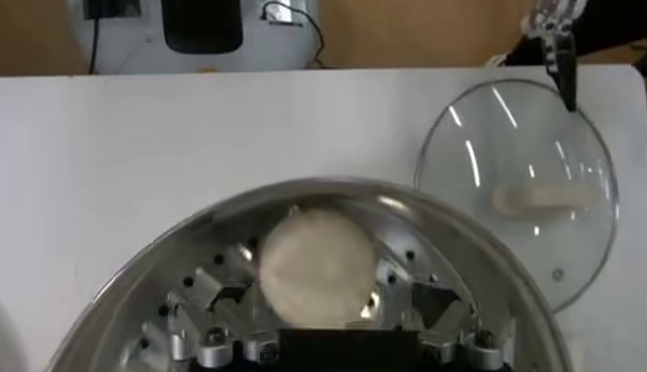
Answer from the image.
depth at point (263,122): 42.6 centimeters.
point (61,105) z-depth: 37.7 centimeters.
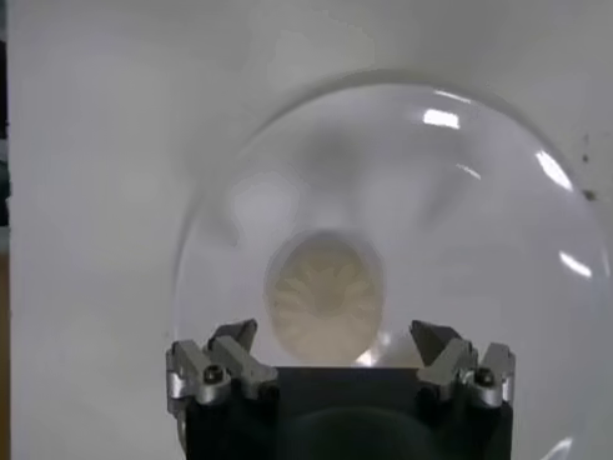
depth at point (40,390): 29.5 centimeters.
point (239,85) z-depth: 30.9 centimeters.
